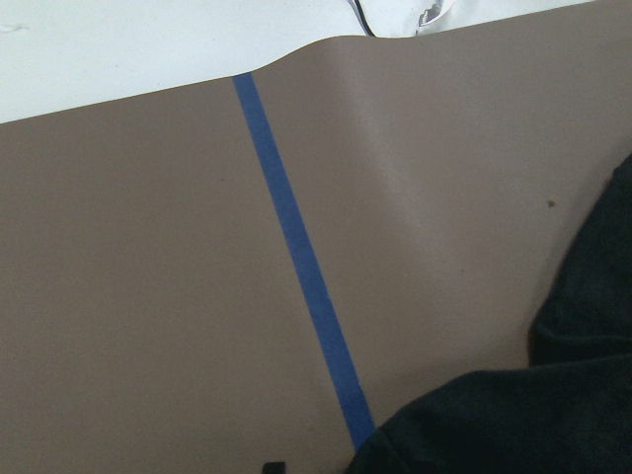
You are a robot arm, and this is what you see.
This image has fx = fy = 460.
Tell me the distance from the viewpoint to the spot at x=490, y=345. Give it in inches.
7.5
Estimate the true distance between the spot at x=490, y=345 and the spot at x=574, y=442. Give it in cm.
4.5
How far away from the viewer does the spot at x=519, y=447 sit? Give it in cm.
16.0
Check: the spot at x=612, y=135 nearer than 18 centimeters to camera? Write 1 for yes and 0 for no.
0
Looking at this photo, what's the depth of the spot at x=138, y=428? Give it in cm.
17.1
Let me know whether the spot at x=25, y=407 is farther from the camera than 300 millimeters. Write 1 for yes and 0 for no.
0
